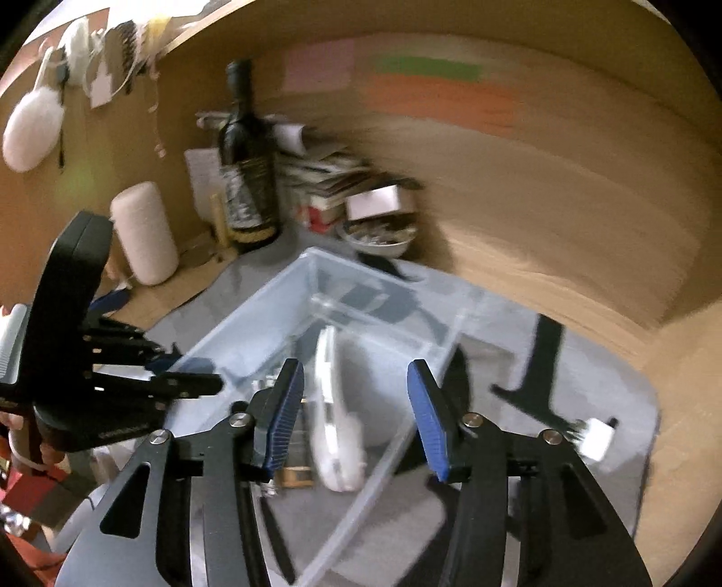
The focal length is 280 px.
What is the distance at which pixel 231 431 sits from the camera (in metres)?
0.07

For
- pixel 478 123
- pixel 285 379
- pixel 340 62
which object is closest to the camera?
pixel 285 379

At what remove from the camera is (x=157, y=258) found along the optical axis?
1.117 feet

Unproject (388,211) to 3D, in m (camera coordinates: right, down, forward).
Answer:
(0.045, -0.114, 0.341)

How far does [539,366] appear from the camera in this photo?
9.92 inches

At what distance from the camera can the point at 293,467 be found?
176mm

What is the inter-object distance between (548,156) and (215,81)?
0.53 m

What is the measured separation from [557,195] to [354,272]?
27.3 centimetres

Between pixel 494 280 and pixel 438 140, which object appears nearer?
pixel 438 140

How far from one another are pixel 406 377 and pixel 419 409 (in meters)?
0.16

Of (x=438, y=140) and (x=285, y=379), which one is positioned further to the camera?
(x=438, y=140)

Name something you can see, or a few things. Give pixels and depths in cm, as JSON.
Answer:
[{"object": "cream cylinder", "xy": [145, 233], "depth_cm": 30.6}, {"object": "bin", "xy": [316, 280], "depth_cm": 29.2}]

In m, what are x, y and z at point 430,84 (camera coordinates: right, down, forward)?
(0.100, -0.280, 0.271)

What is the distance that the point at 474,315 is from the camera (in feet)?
1.02

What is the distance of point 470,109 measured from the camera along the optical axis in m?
0.27

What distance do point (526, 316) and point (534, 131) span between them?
0.23m

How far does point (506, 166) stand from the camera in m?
0.28

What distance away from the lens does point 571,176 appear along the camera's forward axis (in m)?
0.23
